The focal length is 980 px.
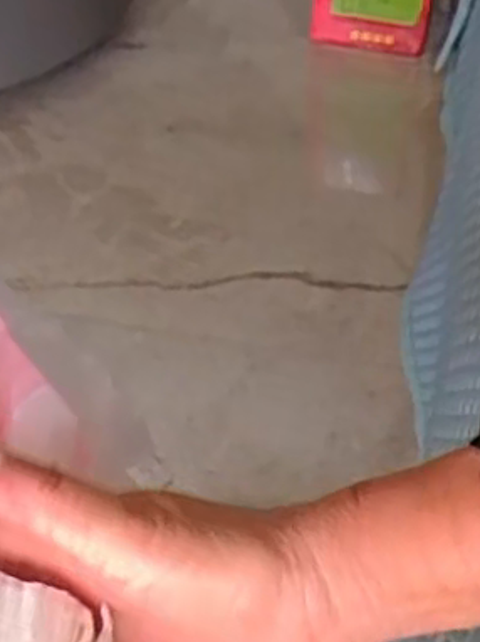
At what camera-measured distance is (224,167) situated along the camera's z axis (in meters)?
1.427

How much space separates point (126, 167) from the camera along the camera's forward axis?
1412mm

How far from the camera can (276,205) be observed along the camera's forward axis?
4.435 feet

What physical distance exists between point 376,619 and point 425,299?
634 millimetres

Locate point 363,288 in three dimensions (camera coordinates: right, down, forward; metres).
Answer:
(0.154, -0.040, 1.228)

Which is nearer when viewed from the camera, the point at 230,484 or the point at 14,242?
the point at 230,484

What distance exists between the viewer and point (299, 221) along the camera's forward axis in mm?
1331

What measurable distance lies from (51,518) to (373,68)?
157.9cm

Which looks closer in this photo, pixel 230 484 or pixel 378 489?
pixel 378 489

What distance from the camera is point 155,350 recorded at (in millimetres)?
1156

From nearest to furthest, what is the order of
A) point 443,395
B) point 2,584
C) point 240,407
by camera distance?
point 2,584
point 443,395
point 240,407

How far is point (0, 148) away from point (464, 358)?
3.224 feet

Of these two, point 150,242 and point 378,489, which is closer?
point 378,489

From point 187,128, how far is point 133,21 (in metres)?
0.283

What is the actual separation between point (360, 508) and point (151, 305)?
926 millimetres

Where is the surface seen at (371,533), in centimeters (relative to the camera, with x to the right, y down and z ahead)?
(3.8, 6.0, 27.4)

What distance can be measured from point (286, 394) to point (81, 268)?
340mm

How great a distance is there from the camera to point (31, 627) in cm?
28.4

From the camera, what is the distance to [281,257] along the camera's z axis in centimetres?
124.6

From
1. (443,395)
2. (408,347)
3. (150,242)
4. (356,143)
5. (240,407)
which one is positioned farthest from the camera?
(356,143)

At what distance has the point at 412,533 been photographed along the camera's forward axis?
0.273 metres

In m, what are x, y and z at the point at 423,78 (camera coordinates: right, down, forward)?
(0.301, -0.393, 1.646)

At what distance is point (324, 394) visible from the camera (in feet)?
3.535
